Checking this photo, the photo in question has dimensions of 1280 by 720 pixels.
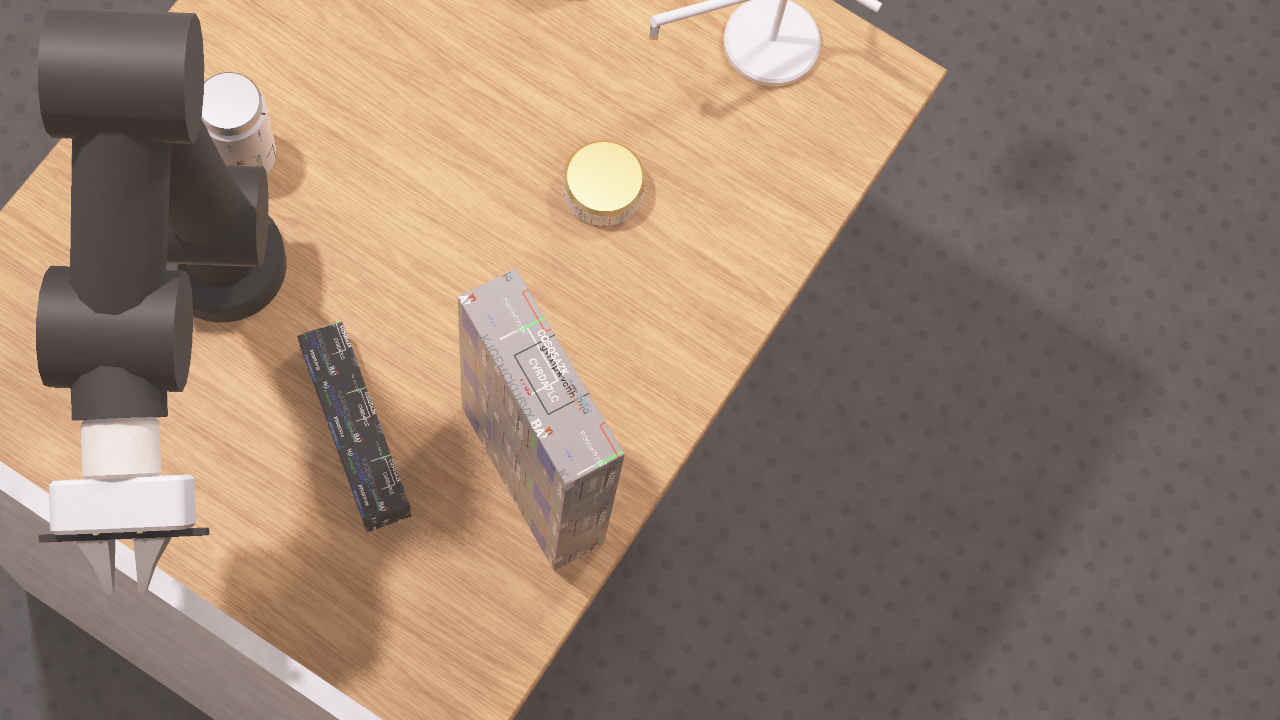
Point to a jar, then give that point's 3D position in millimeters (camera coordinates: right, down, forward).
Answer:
(238, 121), at (-389, -231, 1990)

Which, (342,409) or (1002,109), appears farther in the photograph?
(1002,109)

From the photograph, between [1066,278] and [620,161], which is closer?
[620,161]

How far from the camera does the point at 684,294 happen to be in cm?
210.6

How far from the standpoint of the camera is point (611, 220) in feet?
6.909

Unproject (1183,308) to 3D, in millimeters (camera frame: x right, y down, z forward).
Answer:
(824, -78, 3115)

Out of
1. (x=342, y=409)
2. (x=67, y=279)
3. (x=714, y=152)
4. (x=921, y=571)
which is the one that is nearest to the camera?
(x=67, y=279)

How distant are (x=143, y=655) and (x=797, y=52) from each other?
1111 millimetres

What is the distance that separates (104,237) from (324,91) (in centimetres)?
64.7

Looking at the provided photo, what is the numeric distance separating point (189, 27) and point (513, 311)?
1.291 ft

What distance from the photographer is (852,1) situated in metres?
3.242

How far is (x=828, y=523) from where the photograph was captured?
296.7 centimetres

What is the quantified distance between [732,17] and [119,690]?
131.2 centimetres

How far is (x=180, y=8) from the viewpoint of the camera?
7.114 feet

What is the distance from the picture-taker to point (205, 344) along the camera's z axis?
2.052m

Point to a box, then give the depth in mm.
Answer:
(536,419), 1719 mm

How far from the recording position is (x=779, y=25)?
2.157m

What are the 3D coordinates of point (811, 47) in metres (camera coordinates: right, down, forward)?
(0.183, -0.333, 2.191)

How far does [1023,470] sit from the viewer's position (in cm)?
301.4
